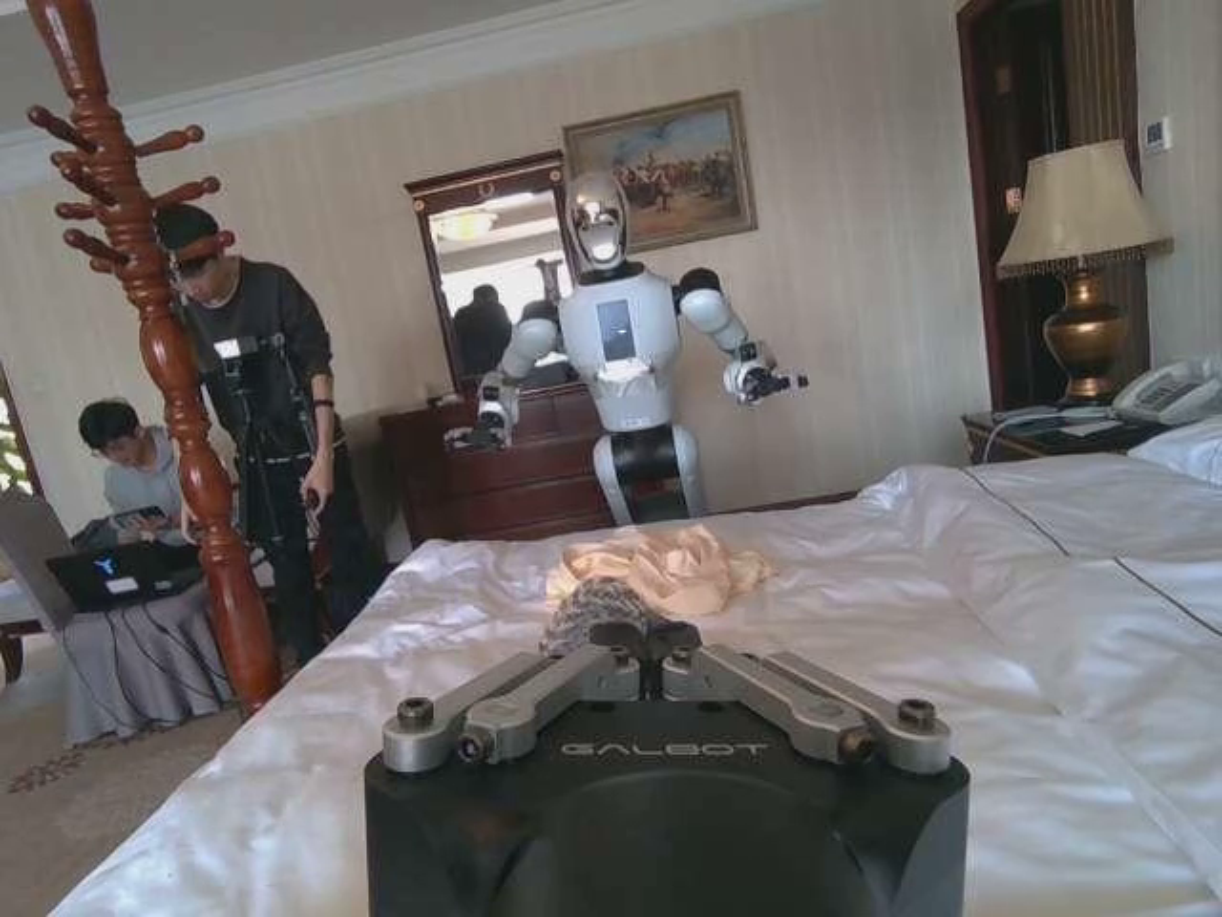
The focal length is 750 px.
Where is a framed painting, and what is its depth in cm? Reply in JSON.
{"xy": [659, 172], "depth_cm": 342.7}
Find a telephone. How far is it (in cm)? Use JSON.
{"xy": [1169, 392], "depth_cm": 188.5}
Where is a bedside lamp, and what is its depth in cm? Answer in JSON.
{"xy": [1083, 258], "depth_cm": 205.7}
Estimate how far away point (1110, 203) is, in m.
2.01
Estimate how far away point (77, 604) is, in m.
2.63
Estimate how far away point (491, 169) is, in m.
3.43
